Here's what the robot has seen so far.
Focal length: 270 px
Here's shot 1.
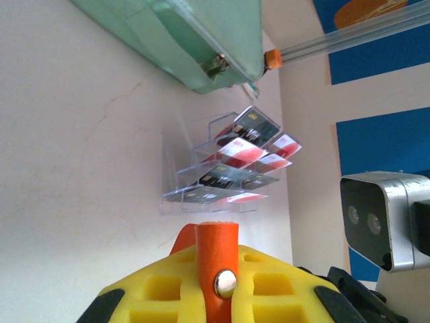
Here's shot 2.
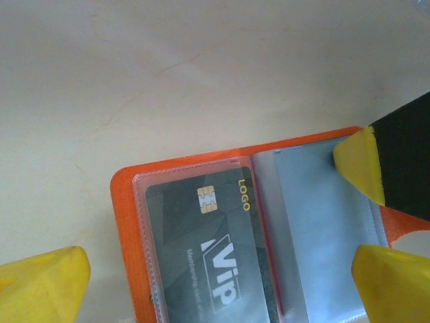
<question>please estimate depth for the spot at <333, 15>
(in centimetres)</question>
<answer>Somewhere near 16.1 centimeters.</answer>
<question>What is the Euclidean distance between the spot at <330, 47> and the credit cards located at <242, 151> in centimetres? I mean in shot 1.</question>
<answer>I'd say 61.8 centimeters.</answer>
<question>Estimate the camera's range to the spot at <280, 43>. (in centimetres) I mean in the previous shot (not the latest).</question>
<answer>That's 76.4 centimeters.</answer>
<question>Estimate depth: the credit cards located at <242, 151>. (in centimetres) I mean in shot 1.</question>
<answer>31.1 centimeters, roughly.</answer>
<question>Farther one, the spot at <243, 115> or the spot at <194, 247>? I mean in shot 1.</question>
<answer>The spot at <243, 115>, I'd say.</answer>
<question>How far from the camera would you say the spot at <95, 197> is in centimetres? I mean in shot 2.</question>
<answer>Roughly 13.1 centimeters.</answer>
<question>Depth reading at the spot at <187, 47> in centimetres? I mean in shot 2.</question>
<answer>Looks like 14.4 centimeters.</answer>
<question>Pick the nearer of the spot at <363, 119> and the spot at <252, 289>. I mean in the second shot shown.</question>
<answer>It's the spot at <252, 289>.</answer>
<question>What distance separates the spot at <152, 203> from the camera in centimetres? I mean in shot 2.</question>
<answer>Roughly 10.9 centimeters.</answer>
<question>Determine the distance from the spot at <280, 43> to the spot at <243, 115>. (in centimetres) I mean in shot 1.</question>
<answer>About 59.5 centimeters.</answer>
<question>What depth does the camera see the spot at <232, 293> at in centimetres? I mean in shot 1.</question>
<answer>It's 6.3 centimeters away.</answer>
